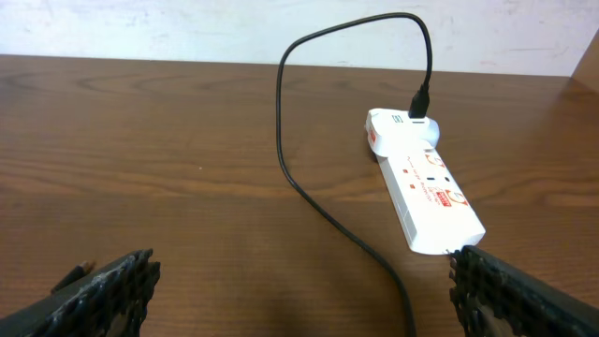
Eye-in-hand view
### When listing objects in order starting from the image's left edge, does the black plug come after or before the gripper?
[A] after
[B] before
[A]

### Would telling the robot to swing its gripper rightward in the camera frame send it toward it or away from it, with respect to the black plug?
[A] away from it
[B] toward it
[B]

### If I pad the canvas so the adapter ends up centred, which side needs the extra padding, right or left?
[A] right
[B] left
[A]

### Where, left or right, would the adapter be in a top-bottom flipped copy of the picture?
[A] left
[B] right
[B]

